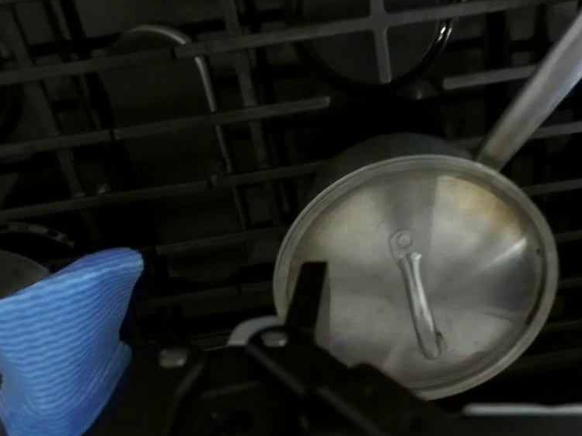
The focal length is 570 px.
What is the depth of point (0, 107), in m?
0.432
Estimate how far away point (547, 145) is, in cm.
49.9
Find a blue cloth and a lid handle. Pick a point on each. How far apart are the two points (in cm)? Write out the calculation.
Blue cloth: pixel (46, 329), depth ≈ 39.9 cm
Lid handle: pixel (408, 259), depth ≈ 37.1 cm
Gap in the image plane ≈ 25.7 cm
Depth gap = 39.9 - 37.1 = 2.8 cm
Total distance = √(gap in the image plane² + depth gap²) = √(25.7² + 2.8²) = 25.9 cm
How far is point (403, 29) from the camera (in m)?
0.439
